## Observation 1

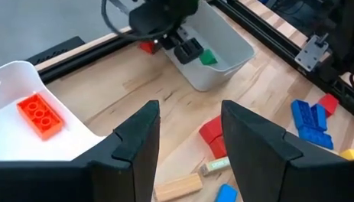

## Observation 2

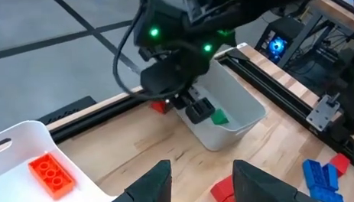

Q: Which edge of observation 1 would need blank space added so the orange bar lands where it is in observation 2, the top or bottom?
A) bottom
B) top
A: B
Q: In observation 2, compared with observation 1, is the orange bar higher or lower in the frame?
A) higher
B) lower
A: B
